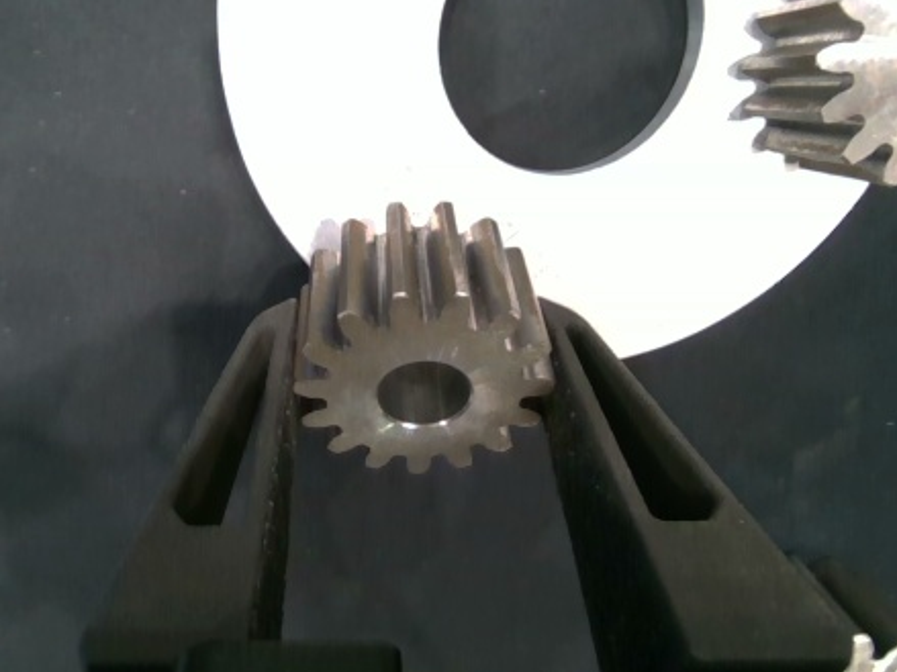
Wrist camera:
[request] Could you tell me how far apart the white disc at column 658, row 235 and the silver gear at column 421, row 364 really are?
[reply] Around 6.7cm.
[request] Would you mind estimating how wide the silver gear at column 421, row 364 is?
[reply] Maybe 3.7cm.
